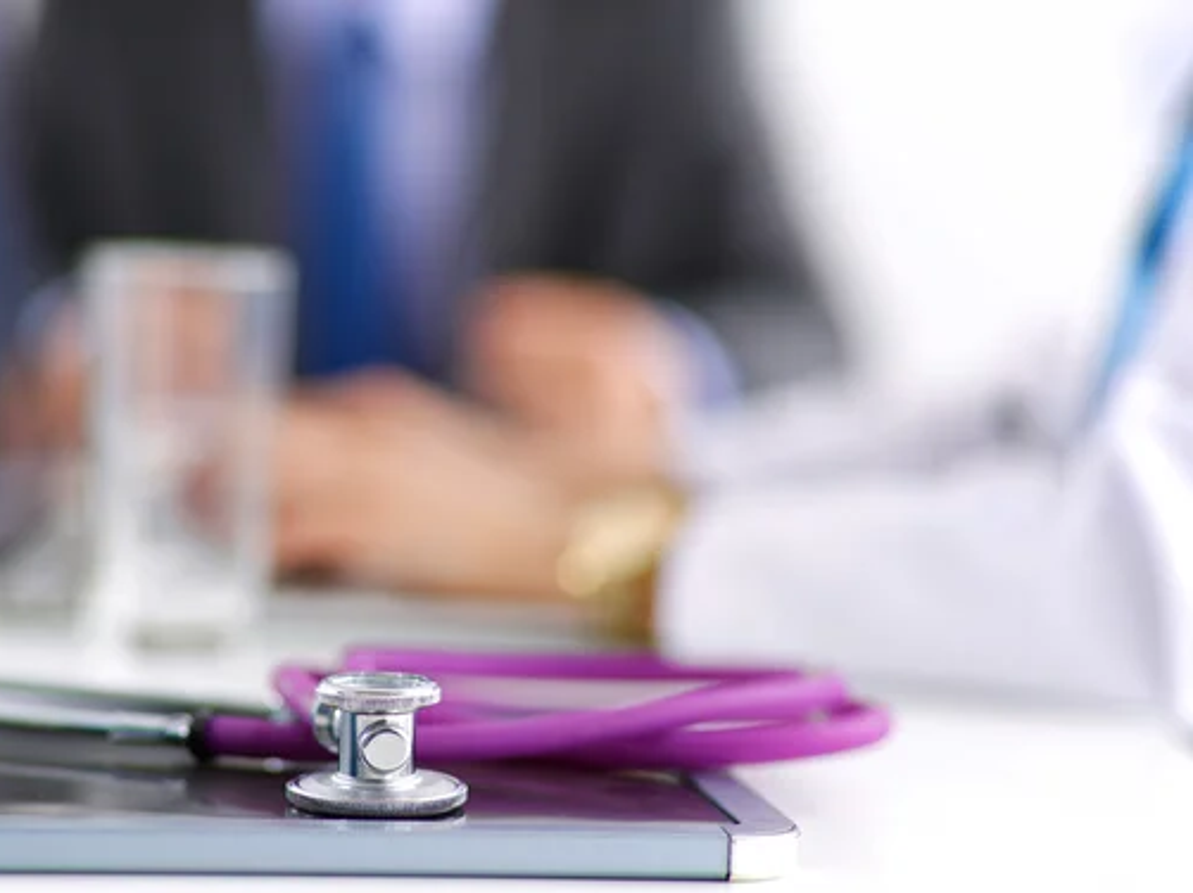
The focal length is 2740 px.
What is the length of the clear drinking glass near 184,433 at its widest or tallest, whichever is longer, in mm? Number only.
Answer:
139
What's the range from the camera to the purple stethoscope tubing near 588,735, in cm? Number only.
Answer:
66.7
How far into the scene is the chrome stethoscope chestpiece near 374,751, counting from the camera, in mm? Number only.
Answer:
636
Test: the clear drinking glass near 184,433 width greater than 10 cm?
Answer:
no
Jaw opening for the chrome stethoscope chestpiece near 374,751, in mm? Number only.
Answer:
40
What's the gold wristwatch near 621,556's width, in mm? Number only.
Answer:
34
